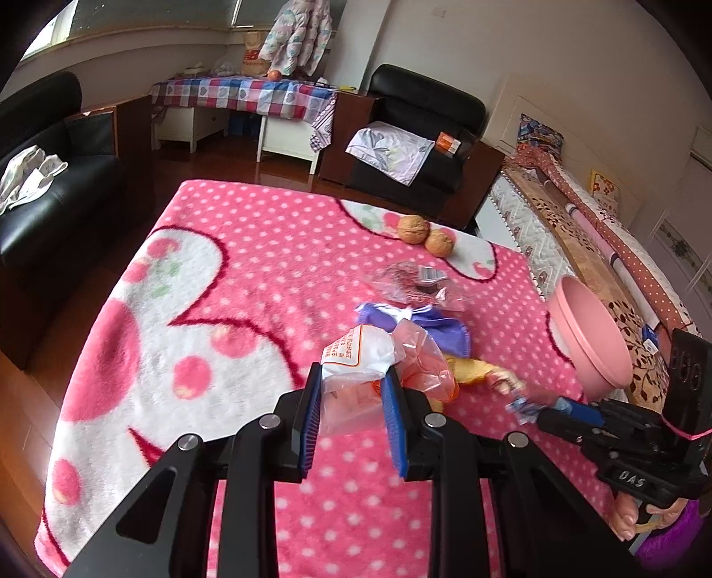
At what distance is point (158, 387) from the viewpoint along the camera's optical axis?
0.476 ft

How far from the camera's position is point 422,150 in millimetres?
1245

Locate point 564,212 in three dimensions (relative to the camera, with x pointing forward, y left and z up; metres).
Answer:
(0.924, -0.956, 0.406)

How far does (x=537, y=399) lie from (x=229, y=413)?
0.217 metres

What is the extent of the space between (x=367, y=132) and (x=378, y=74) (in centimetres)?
68.8

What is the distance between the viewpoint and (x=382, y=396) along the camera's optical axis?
0.116 m

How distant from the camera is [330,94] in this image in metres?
1.108

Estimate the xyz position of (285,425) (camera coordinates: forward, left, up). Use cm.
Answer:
(8.1, 2.2, -4.0)

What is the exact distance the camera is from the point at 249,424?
7.6cm

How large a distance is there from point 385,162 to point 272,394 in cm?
135.9

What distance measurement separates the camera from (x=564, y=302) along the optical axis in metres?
0.307

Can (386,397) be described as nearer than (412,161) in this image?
Yes

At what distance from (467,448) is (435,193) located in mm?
1522

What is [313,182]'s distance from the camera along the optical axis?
1.455 m

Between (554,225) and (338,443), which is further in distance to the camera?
(554,225)

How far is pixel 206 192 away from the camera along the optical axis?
28.6cm

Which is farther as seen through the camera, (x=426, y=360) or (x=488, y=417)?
(x=488, y=417)

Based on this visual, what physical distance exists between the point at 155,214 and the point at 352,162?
1.039m

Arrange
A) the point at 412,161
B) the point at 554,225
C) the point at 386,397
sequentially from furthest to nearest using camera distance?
the point at 412,161
the point at 554,225
the point at 386,397

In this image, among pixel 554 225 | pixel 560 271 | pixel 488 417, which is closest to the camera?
pixel 488 417

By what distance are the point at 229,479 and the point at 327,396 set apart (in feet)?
0.227

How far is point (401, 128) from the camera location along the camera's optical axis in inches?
57.88

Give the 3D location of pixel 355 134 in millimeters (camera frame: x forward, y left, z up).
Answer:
(1233, -6, 866)
